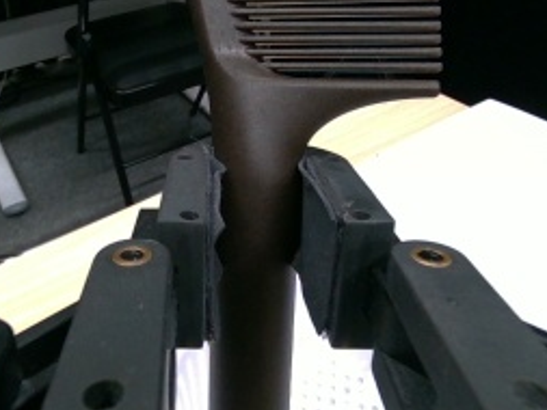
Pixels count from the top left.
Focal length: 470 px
From the dark brown comb seen at (273,121) to the spot at pixel (476,219) it is 356 mm.
Relative to the camera, the spot at pixel (204,190) sits at a depth of 88 mm.
From the camera's viewpoint, the closer of the dark brown comb seen at (273,121) and the spot at pixel (16,175) is the dark brown comb seen at (273,121).
In camera coordinates, the spot at pixel (187,141) has a depth of 1558 mm.
The range from the camera to the spot at pixel (59,208) is 1321 mm.
Along the camera's viewing axis, the spot at pixel (476,219) is 410 mm out.
The spot at pixel (33,301) is at a depth of 341 mm.
